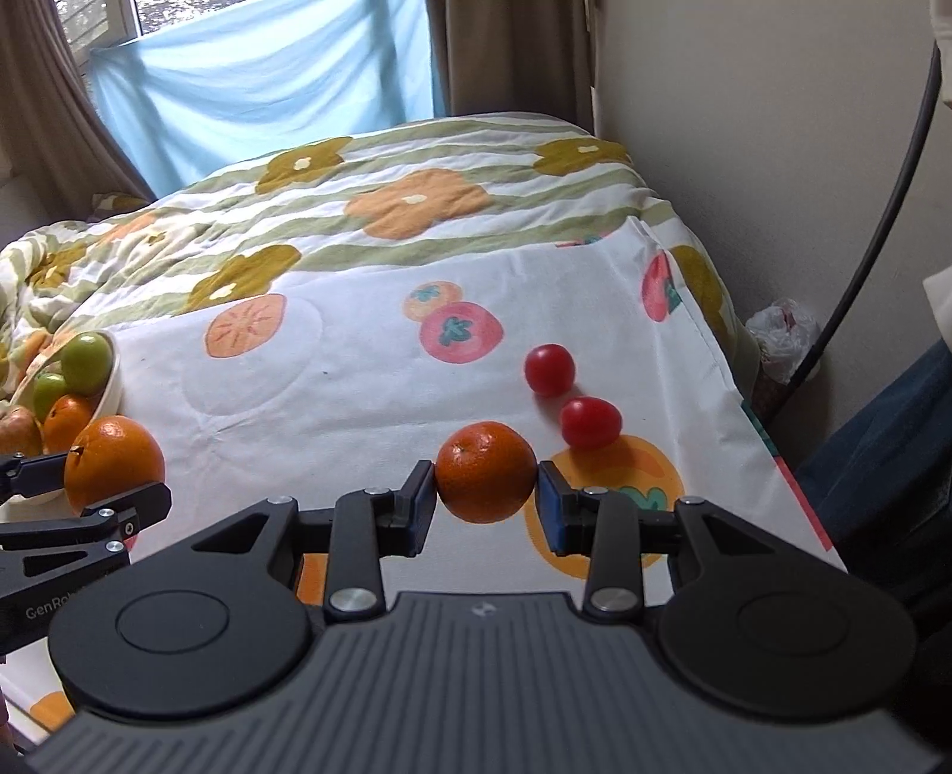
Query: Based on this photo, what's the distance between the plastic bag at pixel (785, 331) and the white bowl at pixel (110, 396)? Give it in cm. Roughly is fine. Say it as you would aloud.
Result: Ninety centimetres.
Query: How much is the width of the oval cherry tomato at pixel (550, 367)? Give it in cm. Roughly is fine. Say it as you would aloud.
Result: Three centimetres.
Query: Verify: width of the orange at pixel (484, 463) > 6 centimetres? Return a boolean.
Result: False
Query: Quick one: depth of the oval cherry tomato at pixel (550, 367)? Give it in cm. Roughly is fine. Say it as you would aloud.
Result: Twenty-six centimetres.
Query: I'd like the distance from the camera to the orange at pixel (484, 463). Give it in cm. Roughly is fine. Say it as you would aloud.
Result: Twelve centimetres.
